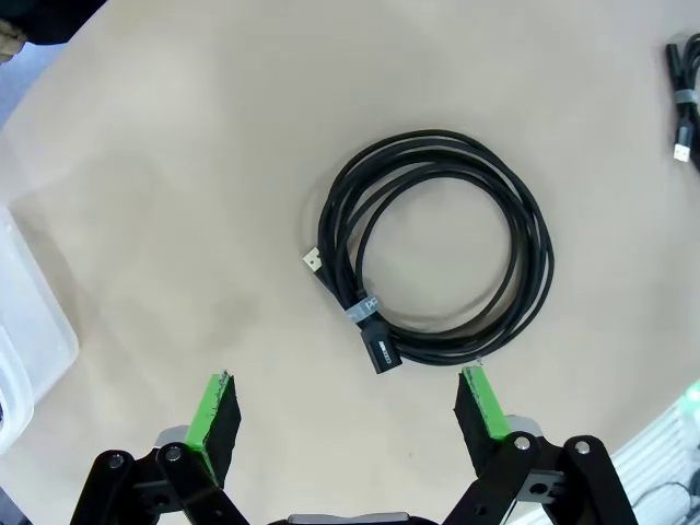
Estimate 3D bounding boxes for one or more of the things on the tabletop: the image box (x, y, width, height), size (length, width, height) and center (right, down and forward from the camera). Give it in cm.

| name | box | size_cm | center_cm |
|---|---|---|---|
| coiled black cable | [316, 129, 239, 244] | [16.4, 14.7, 2.8] | [6.0, -0.6, 24.9] |

